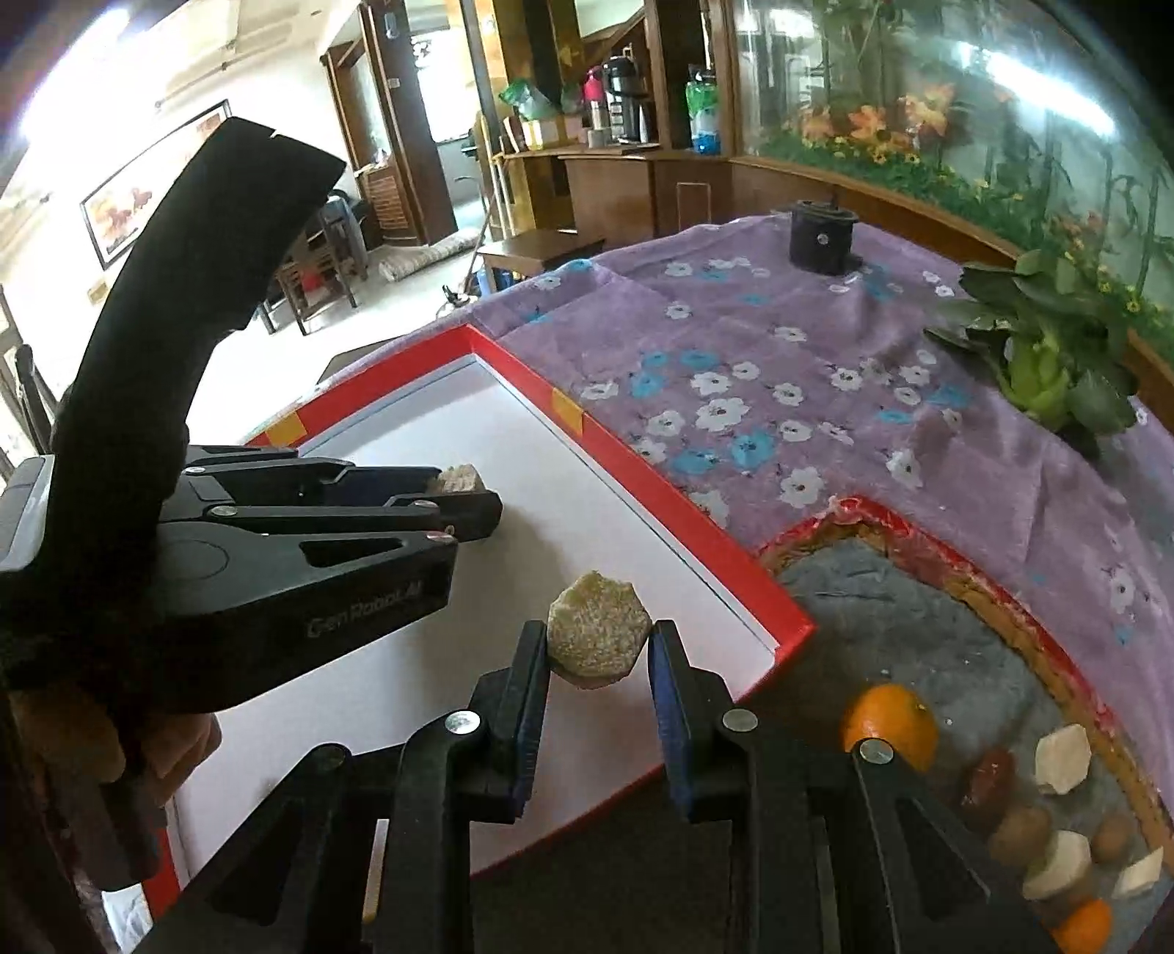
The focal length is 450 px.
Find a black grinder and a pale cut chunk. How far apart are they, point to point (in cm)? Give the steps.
Black grinder: pixel (821, 227), depth ≈ 29.4 cm
Pale cut chunk: pixel (596, 627), depth ≈ 11.0 cm
Offset across the image ≈ 34.5 cm
Depth offset = 29.4 - 11.0 = 18.4 cm
Straight-line distance = sqrt(offset across the image^2 + depth offset^2) = sqrt(34.5^2 + 18.4^2) = 39.1 cm
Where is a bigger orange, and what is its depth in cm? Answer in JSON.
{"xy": [890, 713], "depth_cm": 9.7}
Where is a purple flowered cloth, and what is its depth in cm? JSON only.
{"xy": [768, 385], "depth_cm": 22.8}
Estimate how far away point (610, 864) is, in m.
0.102
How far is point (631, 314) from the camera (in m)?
0.290
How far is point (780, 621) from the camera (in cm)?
12.2
